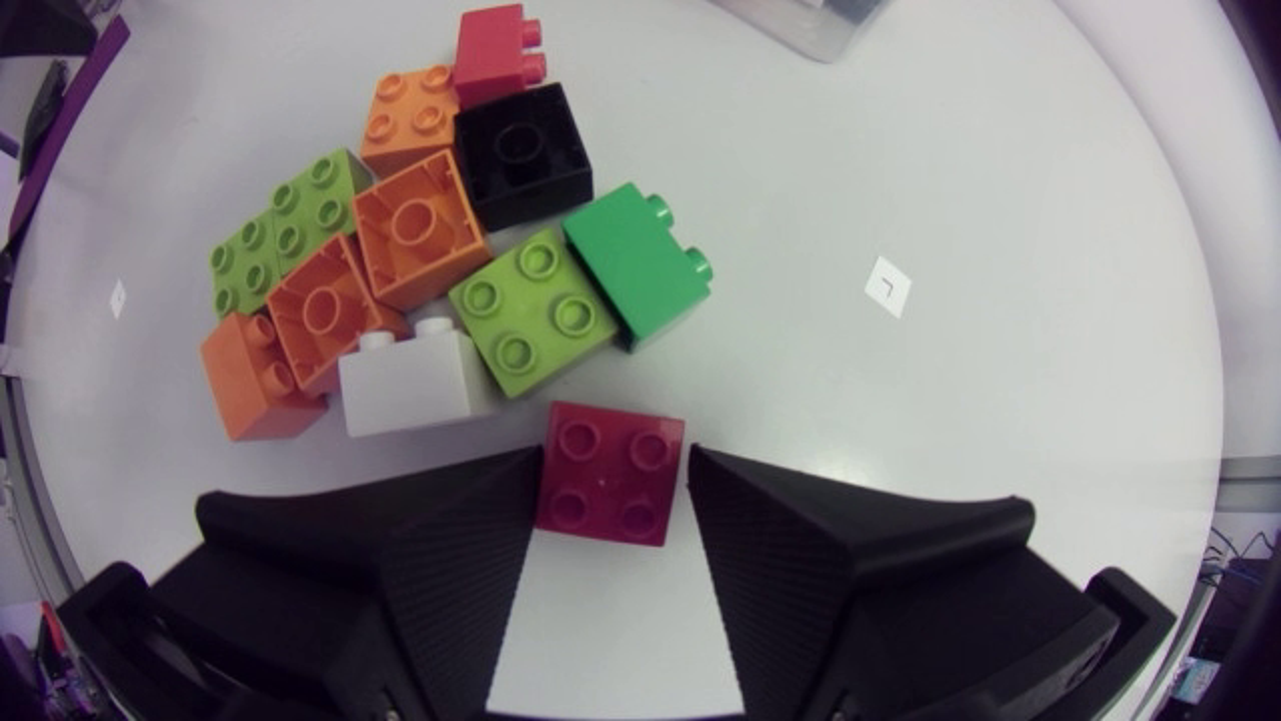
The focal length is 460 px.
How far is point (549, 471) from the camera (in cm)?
12.0
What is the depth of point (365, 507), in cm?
6.2
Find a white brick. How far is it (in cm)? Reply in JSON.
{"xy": [411, 381], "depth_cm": 9.1}
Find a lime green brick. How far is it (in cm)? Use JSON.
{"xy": [525, 307], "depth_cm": 10.6}
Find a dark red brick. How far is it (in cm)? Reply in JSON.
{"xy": [611, 475], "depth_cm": 12.0}
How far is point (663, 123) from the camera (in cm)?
13.6
